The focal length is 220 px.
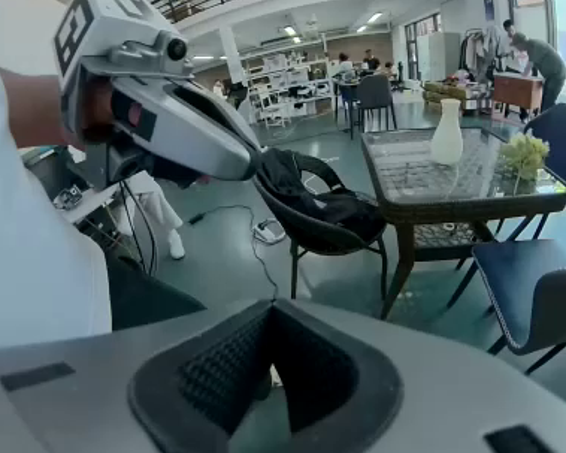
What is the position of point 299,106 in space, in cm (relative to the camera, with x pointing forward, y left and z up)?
(460.8, -38.3, 268.4)

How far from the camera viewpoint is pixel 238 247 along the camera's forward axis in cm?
164.7

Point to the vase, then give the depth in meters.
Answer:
(447, 133), 0.587 meters

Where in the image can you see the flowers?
(523, 156)

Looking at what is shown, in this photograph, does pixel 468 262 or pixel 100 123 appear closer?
pixel 100 123

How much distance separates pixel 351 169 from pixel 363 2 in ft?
14.747

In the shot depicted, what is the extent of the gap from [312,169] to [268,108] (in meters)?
4.062

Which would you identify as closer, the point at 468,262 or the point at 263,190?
the point at 263,190

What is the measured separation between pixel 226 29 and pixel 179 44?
5468mm

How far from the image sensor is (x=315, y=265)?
4.572 ft

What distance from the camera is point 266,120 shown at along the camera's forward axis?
176.72 inches

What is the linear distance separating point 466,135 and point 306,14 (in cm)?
514.8

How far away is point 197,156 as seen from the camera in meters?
0.130

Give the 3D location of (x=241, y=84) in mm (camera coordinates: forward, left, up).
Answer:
(4187, 905, 3029)

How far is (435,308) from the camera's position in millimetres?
956

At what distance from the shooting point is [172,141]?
0.126 meters

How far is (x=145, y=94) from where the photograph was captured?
11.3 centimetres

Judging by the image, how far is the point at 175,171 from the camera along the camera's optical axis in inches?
6.69

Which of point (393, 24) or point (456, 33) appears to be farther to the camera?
point (393, 24)
